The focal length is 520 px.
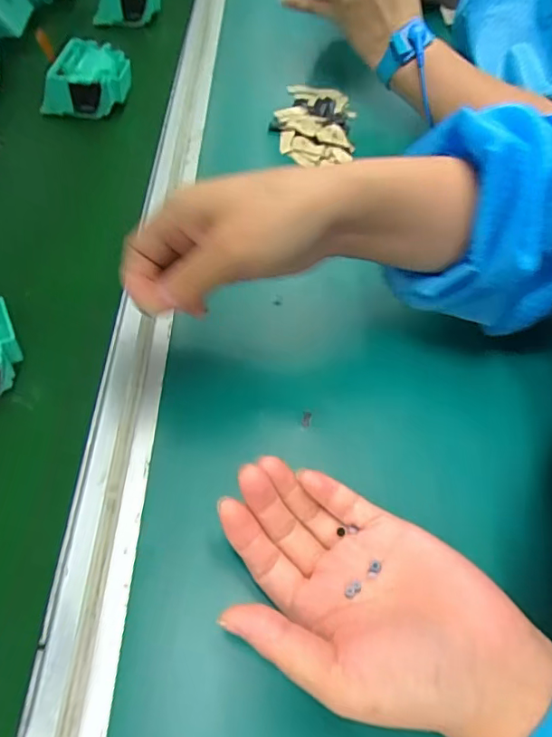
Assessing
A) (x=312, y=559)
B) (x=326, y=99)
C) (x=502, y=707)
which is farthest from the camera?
(x=326, y=99)

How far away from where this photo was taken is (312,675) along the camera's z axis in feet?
0.71

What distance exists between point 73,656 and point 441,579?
18.3 cm

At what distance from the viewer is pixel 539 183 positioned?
30.1 centimetres

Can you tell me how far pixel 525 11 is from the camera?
532 millimetres

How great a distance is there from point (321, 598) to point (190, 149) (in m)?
0.40

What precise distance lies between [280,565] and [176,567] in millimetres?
65

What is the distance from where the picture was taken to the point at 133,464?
315 mm

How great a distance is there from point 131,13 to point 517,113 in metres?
0.49

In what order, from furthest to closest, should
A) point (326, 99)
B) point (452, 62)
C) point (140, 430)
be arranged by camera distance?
point (326, 99) → point (452, 62) → point (140, 430)

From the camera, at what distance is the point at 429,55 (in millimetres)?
476

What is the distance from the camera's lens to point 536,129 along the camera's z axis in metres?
0.30

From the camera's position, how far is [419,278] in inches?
13.54

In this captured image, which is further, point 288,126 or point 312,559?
point 288,126

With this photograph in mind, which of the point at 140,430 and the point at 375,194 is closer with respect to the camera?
the point at 375,194

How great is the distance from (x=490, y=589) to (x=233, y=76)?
23.31 inches

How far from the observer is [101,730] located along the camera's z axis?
241mm

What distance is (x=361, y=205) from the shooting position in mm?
286

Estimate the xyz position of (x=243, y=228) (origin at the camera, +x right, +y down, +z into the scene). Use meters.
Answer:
(-0.017, -0.072, 0.267)

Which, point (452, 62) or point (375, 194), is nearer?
point (375, 194)

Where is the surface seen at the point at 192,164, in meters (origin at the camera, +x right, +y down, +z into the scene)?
(-0.076, -0.186, 0.473)

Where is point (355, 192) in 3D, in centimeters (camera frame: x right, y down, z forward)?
(4.3, -9.5, 28.0)

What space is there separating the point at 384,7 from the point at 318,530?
17.88 inches
